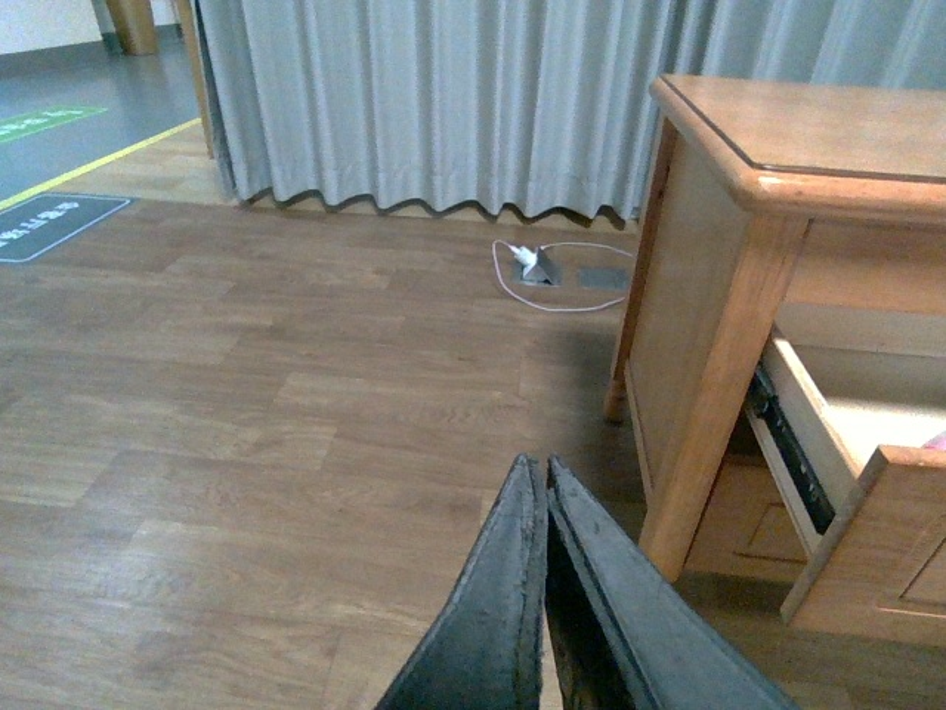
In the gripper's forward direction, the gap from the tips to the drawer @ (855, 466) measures 17.6 cm.
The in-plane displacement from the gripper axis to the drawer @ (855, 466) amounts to 20.6 cm right and 14.4 cm down.
